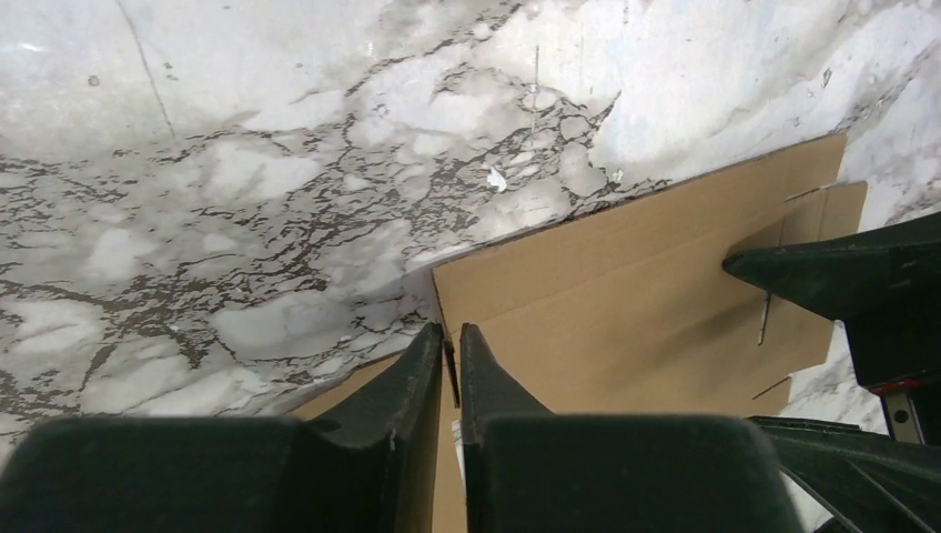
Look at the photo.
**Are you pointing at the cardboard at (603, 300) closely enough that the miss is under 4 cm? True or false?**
false

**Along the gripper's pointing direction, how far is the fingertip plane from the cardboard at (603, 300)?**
The cardboard at (603, 300): 4.4 cm.

